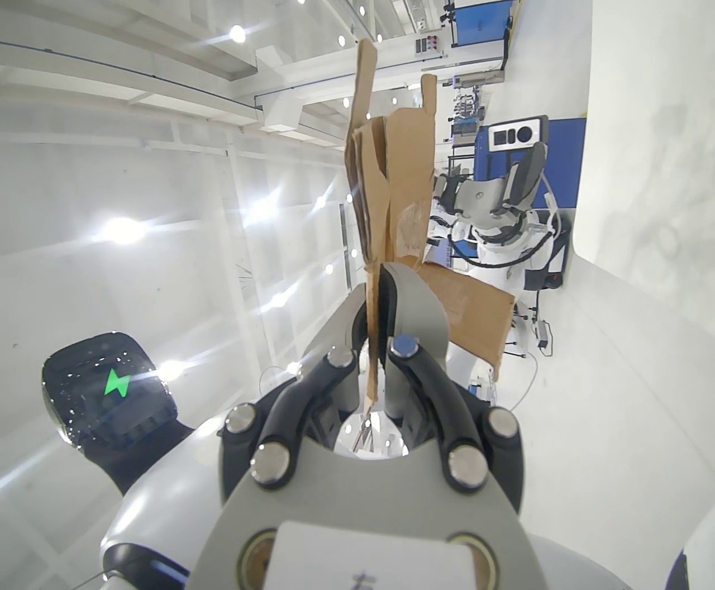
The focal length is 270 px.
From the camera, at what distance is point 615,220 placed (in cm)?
45.1

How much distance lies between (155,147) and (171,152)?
242 millimetres

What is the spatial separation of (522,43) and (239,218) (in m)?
5.719

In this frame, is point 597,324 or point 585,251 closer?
point 585,251

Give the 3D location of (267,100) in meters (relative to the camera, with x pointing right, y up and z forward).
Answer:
(-2.031, 3.543, 5.136)

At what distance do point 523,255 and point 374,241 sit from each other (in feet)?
1.210

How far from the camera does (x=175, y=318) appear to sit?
165.23 inches

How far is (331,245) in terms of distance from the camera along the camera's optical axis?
7.196 meters

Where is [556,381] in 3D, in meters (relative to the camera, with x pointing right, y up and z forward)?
(1.670, -0.911, 2.364)

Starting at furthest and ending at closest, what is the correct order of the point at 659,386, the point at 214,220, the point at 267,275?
the point at 267,275 → the point at 214,220 → the point at 659,386

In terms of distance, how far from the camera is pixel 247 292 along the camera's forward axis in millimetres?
5243

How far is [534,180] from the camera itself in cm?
25.0

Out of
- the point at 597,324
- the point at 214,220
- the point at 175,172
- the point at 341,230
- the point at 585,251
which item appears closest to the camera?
the point at 585,251

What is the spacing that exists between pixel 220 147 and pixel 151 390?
559.0cm

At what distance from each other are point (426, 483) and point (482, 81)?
25.558 feet

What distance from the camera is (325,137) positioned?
6.296 m

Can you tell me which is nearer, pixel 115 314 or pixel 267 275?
pixel 115 314

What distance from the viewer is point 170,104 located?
3773 millimetres

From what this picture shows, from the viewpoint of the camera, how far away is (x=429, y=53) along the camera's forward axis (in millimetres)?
5527

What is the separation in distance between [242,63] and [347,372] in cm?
634.8

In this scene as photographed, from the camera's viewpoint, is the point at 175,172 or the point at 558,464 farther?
the point at 175,172

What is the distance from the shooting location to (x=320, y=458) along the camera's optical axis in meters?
0.062

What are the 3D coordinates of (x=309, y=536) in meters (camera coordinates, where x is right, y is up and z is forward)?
(-0.012, -0.050, 0.048)
